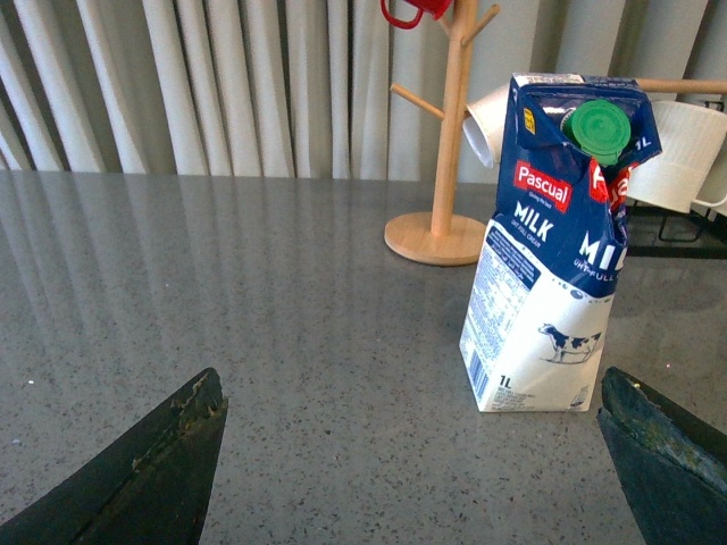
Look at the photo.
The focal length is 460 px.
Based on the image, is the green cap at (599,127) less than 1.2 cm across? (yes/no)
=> No
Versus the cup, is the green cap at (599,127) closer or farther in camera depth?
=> Closer
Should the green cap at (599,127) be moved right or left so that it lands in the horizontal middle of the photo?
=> Left
